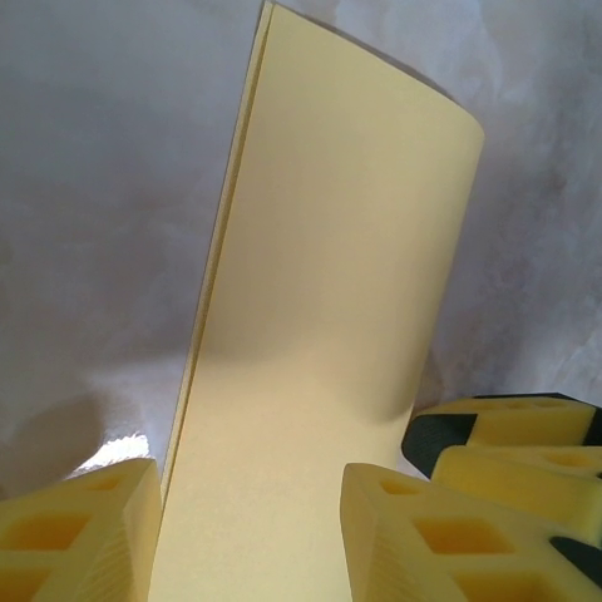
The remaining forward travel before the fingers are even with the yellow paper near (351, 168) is 5.9 centimeters.
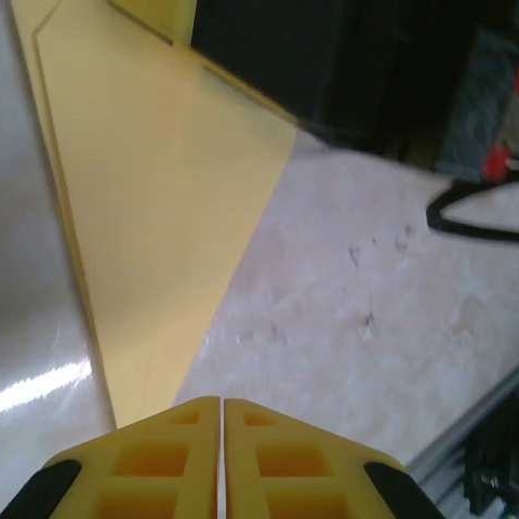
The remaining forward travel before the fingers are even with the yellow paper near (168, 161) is 6.7 centimeters.
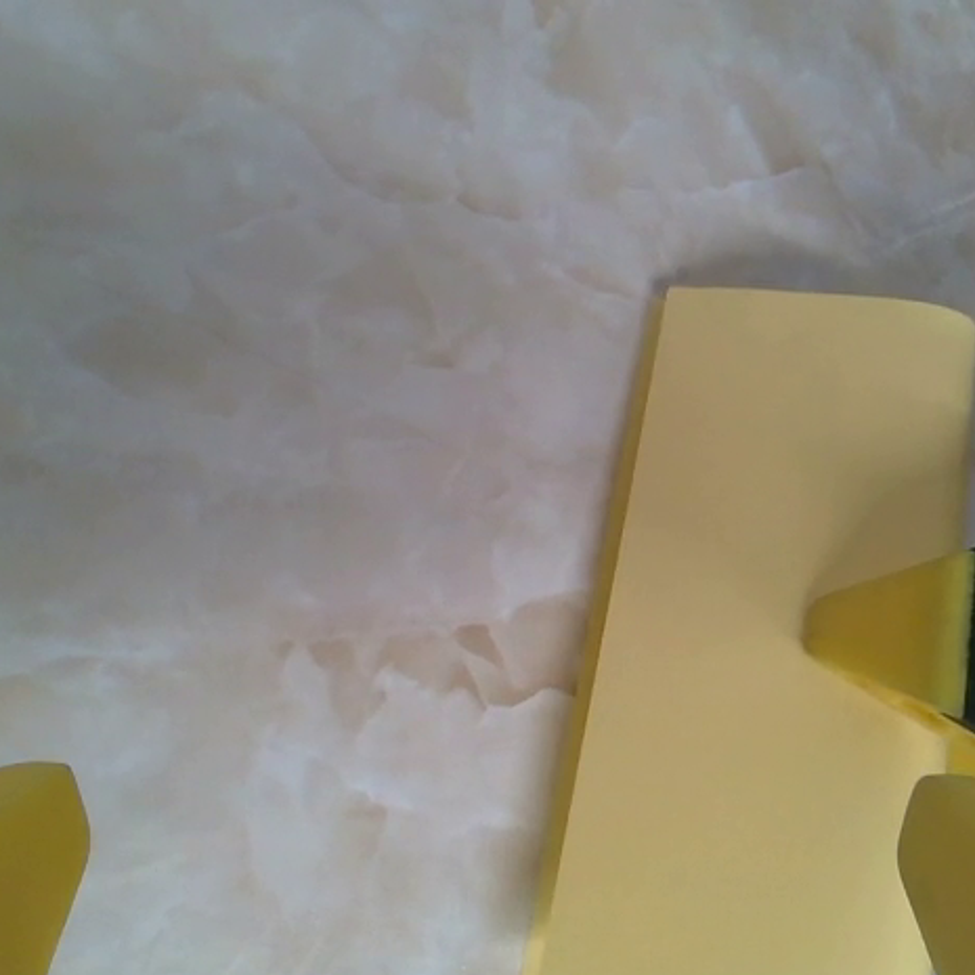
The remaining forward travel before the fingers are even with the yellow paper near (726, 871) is 6.2 centimeters.
